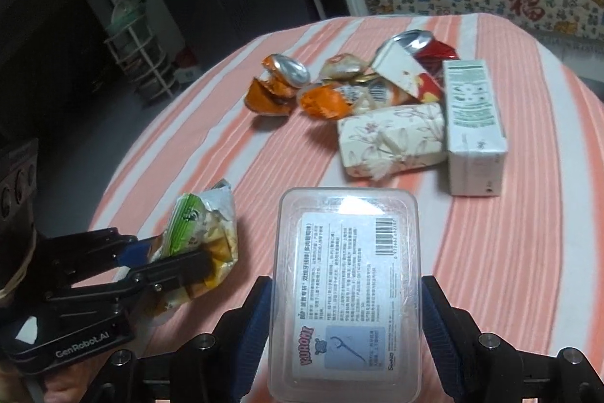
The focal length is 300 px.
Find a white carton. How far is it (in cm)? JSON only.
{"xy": [477, 146], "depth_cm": 16.8}
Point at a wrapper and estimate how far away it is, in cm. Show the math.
Position in the image: (385, 142)
Endpoints: (385, 109), (400, 171)
Apparent span = sqrt((400 - 385)^2 + (171 - 109)^2) = 64 px
Physical span ≈ 4.7 cm
Distance = focal length * physical span / apparent span = 300 * 4.7 / 64 = 22.0 cm
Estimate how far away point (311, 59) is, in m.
0.374
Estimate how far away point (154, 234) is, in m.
0.266
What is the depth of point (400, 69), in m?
0.236
